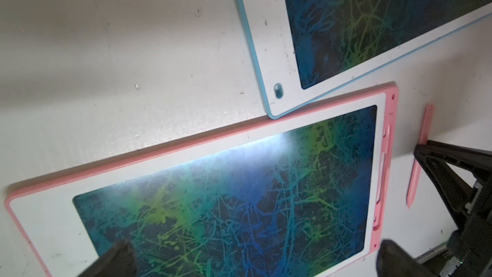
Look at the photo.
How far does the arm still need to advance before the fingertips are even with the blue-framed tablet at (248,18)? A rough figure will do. Estimated 0.10 m.
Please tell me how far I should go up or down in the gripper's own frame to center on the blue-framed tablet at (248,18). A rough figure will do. Move 0.07 m up.
